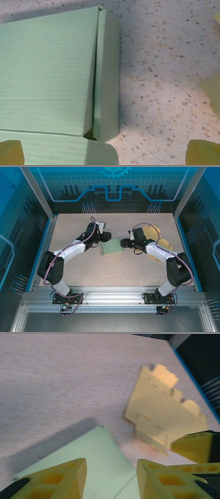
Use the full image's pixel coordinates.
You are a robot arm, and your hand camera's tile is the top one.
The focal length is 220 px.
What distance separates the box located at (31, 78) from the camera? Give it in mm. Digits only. 180
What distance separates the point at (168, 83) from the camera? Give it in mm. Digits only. 190
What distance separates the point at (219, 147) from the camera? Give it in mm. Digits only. 84
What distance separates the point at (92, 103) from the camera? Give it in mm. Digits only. 161
